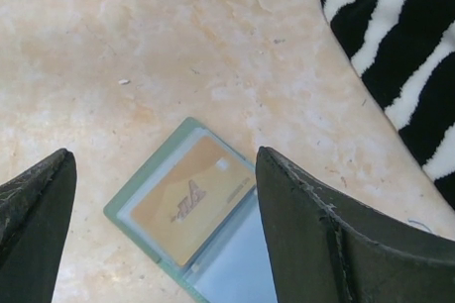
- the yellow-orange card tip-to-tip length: 8.7 centimeters
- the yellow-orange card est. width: 5.4 centimeters
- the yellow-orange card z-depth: 31.5 centimeters
